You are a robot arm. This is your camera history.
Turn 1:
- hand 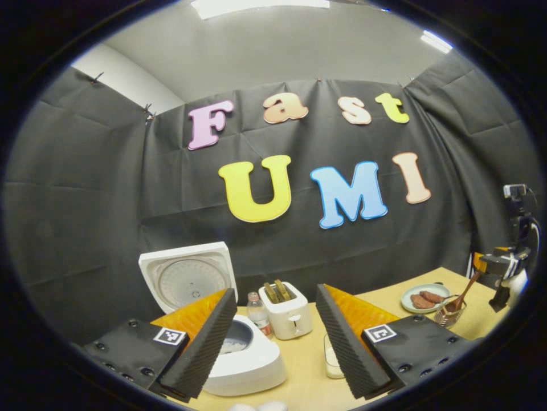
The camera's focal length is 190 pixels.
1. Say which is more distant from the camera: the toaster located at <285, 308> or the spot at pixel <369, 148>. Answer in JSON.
{"value": "spot at pixel <369, 148>"}
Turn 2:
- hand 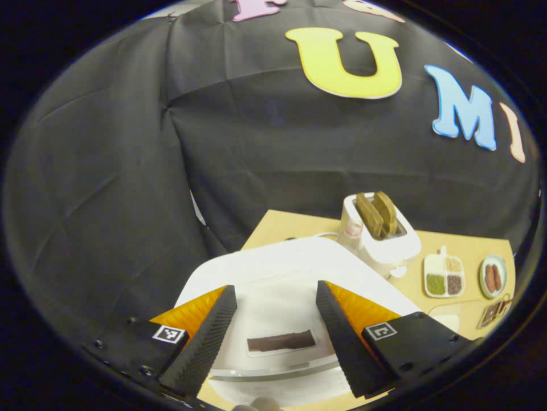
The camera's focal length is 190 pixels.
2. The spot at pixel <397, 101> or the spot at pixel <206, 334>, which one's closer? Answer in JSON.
{"value": "spot at pixel <206, 334>"}
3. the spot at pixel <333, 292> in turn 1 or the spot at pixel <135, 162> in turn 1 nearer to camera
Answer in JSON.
{"value": "spot at pixel <333, 292> in turn 1"}
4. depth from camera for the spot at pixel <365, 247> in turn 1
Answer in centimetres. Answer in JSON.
{"value_cm": 81.2}
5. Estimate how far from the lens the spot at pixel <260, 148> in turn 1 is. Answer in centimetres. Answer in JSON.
{"value_cm": 91.2}
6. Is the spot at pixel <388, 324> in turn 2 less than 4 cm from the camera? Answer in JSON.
{"value": false}
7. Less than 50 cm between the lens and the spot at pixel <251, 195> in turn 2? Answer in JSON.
{"value": false}
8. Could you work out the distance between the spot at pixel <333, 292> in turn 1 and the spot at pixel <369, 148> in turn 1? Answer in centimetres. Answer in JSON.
{"value_cm": 97.4}
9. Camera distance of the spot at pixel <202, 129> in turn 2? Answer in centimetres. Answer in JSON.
{"value_cm": 59.9}
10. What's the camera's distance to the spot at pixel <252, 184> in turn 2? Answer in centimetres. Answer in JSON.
{"value_cm": 72.0}
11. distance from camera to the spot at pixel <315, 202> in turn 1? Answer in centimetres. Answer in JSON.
{"value_cm": 85.9}
